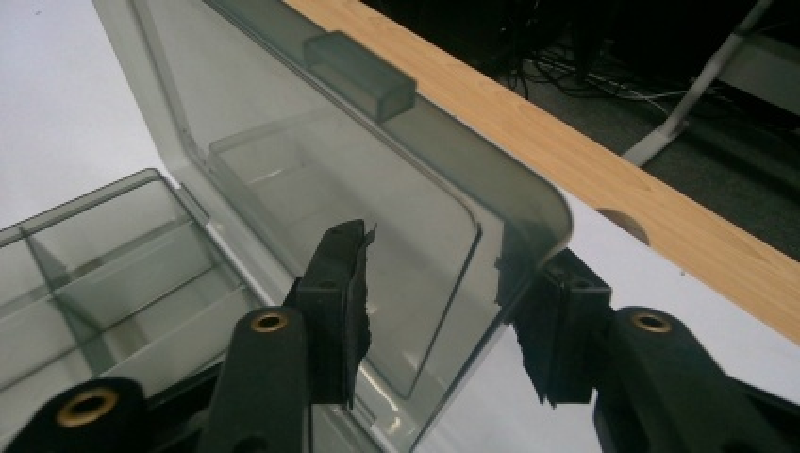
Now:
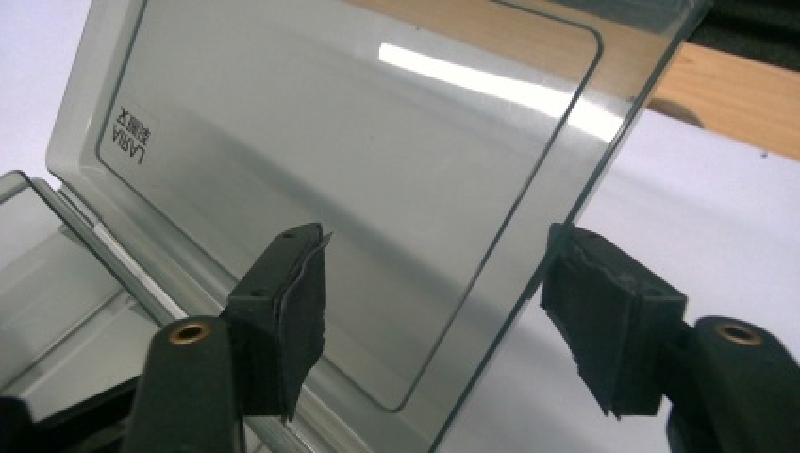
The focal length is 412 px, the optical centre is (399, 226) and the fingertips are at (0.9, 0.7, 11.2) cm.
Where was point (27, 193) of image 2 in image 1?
[154, 184]
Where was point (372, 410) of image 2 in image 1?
[392, 396]
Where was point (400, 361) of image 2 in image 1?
[409, 351]
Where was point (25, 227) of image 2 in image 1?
[147, 210]
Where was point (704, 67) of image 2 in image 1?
[658, 196]
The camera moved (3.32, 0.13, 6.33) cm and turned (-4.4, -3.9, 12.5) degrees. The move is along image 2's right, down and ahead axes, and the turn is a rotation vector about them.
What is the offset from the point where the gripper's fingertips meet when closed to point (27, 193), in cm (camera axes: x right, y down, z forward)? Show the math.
In image 1: (154, 184)
Lens distortion: small
Without the rotation = (154, 184) rotated by (4.4, 3.9, -12.5) degrees = (183, 204)
Parallax in x = 183 - 27 = 156 px
Pixels from centre = 183 - 399 = -216 px
Depth = (focal length * move right - pixels from centre * move ahead) / parallax = (412 * 3.32 - (-216) * 6.33) / 156 = (1367.84 - (-1367.28)) / 156 = 2735.12 / 156 = 17.5 cm
Right of the camera ~ -16.0 cm
Down from the camera ~ -1.4 cm
Offset = (right, down, depth) - fingertips = (-16.0, -1.4, 17.5) - (0.9, 0.7, 11.2) = (-16.9, -2.1, 6.3) cm
Between the fingers? no
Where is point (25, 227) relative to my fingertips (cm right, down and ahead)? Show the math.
In image 1: (147, 210)
Lens distortion: small
Without the rotation = (147, 210) rotated by (4.4, 3.9, -12.5) degrees = (183, 230)
Parallax in x = 183 - 25 = 158 px
Pixels from centre = 183 - 399 = -216 px
Depth = (focal length * move right - pixels from centre * move ahead) / parallax = (412 * 3.32 - (-216) * 6.33) / 158 = (1367.84 - (-1367.28)) / 158 = 2735.12 / 158 = 17.3 cm
Right of the camera ~ -15.9 cm
Down from the camera ~ 0.1 cm
Offset = (right, down, depth) - fingertips = (-15.9, 0.1, 17.3) - (0.9, 0.7, 11.2) = (-16.8, -0.6, 6.1) cm
Between the fingers? no
